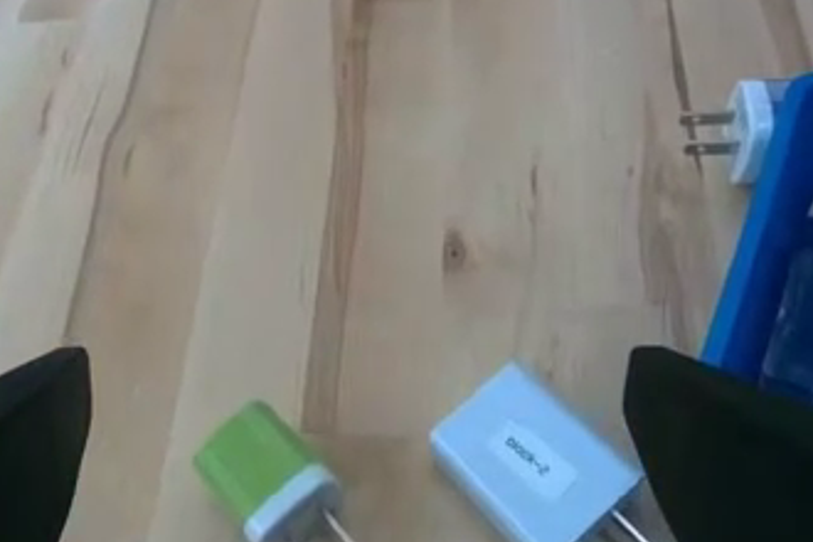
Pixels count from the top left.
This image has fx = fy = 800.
Input: If this photo were flipped horizontally, which side of the white charger near (538, 489) would the green plug near (272, 481) appear on, left or right?
Output: Right
Input: From the camera's view, which side of the white charger near (538, 489) faces away from the green plug near (272, 481), left or right, so a sideways reach there won't hit the green plug near (272, 481)?
Output: Right
